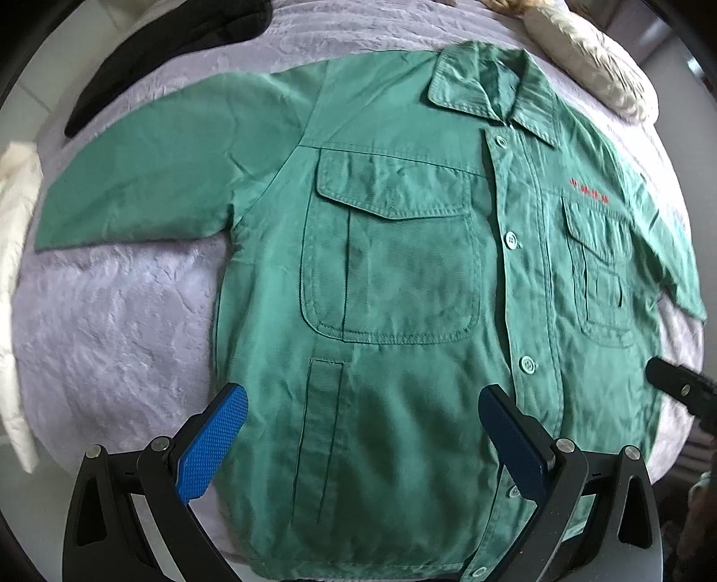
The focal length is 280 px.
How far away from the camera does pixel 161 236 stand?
0.726 ft

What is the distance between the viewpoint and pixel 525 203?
0.234 meters

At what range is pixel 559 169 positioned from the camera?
0.245m

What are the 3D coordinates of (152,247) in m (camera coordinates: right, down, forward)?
(-0.221, -0.059, 0.228)

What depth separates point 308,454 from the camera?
0.641 feet

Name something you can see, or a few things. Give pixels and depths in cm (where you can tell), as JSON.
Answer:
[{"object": "bedspread", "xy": [112, 323]}, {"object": "white padded garment", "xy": [6, 286]}, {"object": "green work jacket", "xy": [403, 278], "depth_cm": 21.9}, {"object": "cream pillow", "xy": [592, 58]}, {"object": "black garment", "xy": [168, 53]}]

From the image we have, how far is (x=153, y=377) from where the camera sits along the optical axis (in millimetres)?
210

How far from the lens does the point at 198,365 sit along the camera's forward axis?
0.704ft

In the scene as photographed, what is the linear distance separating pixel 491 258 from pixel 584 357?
14.9 centimetres

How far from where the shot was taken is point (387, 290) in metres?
0.217

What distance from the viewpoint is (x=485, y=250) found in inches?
8.88

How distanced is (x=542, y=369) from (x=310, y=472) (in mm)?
222

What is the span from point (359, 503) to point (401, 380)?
0.117 metres

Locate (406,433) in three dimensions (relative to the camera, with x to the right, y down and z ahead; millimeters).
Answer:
(38, 104, 198)

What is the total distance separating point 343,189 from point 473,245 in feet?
0.419
